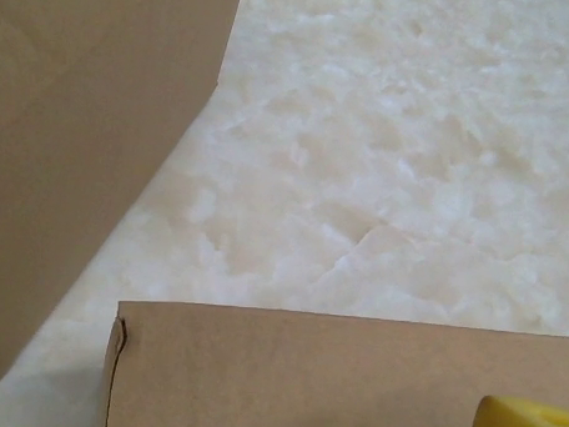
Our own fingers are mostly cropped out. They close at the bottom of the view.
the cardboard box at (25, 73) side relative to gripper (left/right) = left
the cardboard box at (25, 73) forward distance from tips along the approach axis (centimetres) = 5
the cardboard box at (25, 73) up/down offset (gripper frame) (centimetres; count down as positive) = -6
